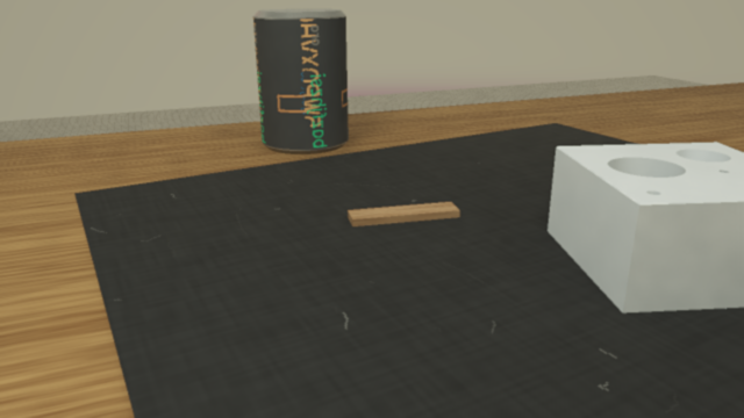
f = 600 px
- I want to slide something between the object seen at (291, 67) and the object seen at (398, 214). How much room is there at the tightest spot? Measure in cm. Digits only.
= 14.7
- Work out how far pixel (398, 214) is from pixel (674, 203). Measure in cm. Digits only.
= 15.1
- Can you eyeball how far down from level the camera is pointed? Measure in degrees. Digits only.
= 20
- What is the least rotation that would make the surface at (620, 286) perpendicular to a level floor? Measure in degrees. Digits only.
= 0
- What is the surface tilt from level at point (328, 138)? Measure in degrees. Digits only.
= 90
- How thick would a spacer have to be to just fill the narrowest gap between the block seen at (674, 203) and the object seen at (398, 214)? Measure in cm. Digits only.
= 5.0
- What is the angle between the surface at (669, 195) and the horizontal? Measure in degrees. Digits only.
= 0
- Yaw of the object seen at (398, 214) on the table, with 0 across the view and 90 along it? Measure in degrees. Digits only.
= 12
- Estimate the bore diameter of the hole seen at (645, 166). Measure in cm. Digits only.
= 3.3
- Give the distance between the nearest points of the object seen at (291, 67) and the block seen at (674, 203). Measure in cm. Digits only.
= 21.6
